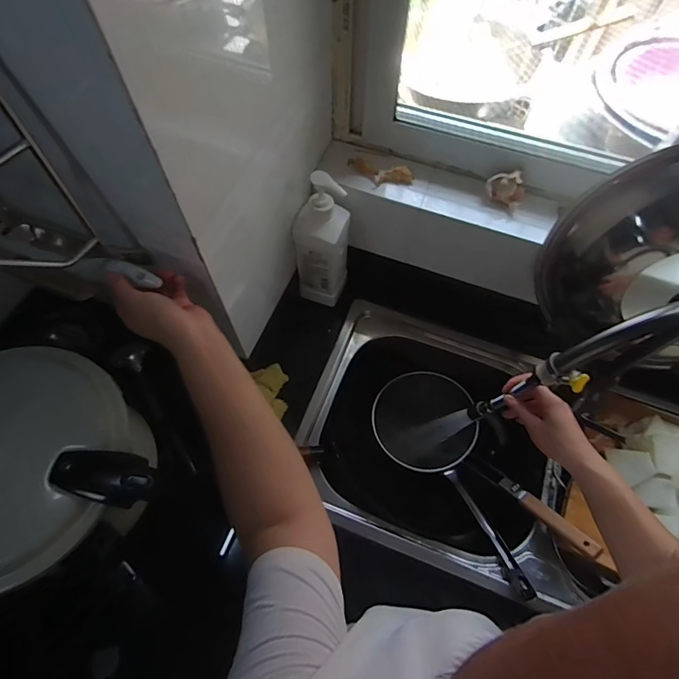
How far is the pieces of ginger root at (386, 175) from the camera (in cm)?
67.7
